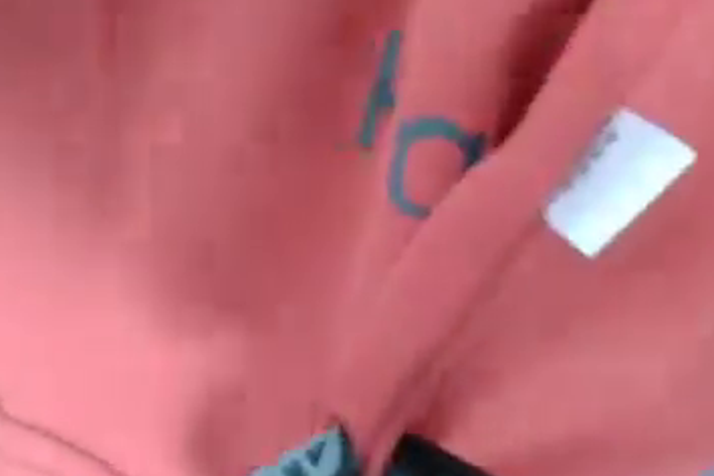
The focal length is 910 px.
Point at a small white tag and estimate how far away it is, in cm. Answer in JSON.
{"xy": [616, 180], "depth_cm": 14.4}
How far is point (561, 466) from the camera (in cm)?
15.5
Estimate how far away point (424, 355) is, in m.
0.144
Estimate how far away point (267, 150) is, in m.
0.144
